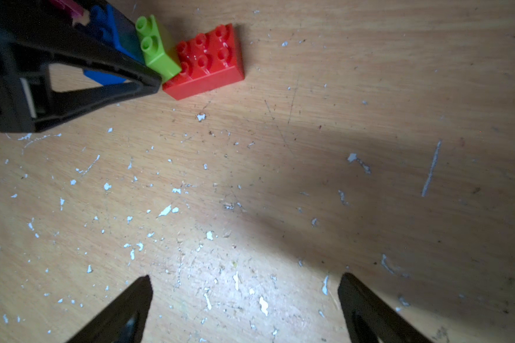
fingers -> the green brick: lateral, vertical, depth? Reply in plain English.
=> In gripper coordinates, the offset from the fingertips to the green brick is 5.6 centimeters left, 10.2 centimeters up and 9.1 centimeters forward.
